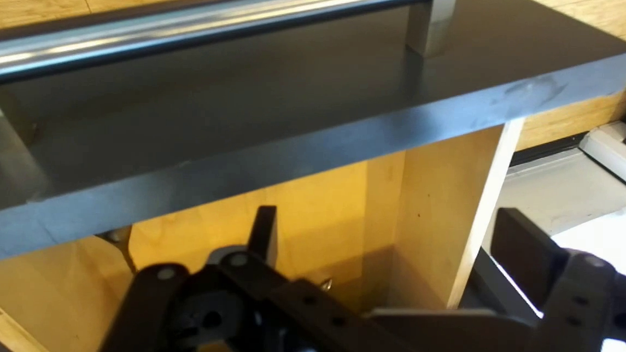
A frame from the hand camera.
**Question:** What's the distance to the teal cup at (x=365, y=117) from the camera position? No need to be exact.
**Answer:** Not visible.

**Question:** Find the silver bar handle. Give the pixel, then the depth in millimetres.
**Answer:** (x=202, y=24), 132 millimeters

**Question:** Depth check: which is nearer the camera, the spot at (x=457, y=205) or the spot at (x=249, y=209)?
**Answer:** The spot at (x=457, y=205).

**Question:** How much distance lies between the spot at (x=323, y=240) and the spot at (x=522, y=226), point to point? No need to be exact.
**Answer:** 253 millimeters.

